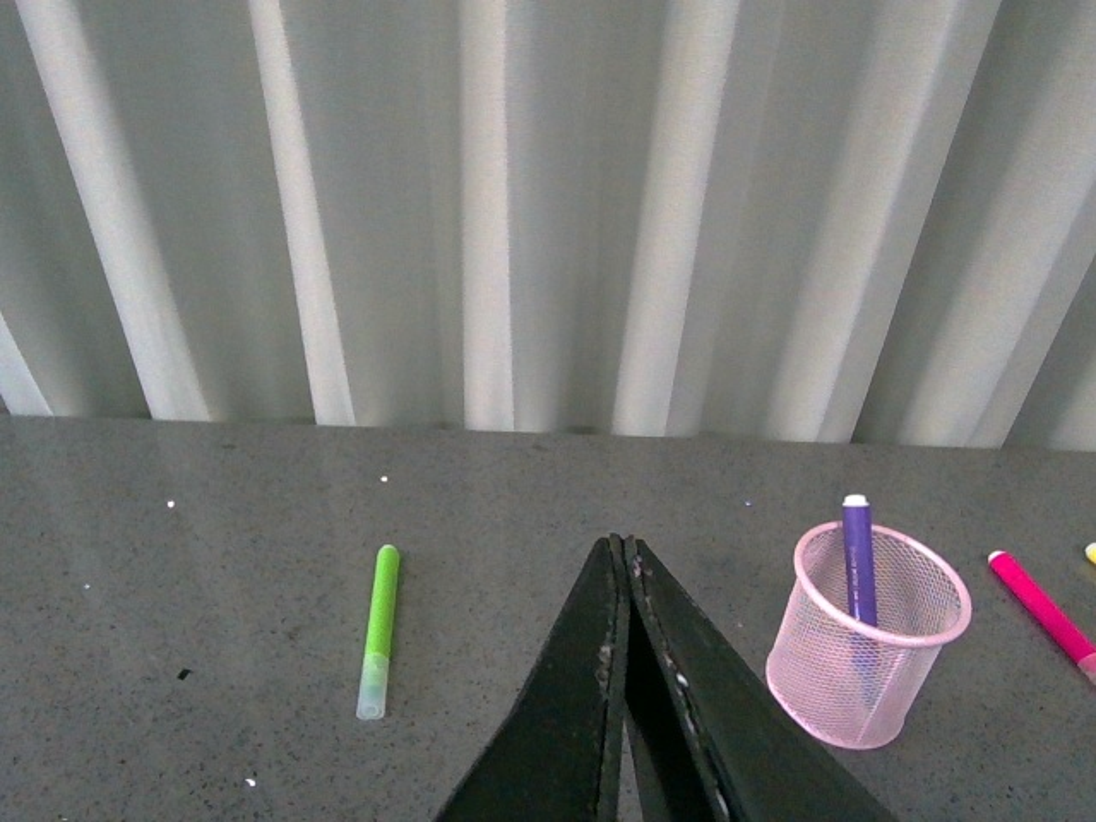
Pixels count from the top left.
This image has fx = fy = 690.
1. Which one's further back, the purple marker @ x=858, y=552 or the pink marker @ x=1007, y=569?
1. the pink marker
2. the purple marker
1.
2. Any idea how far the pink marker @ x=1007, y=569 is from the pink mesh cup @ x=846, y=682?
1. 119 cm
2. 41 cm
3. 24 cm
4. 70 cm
3.
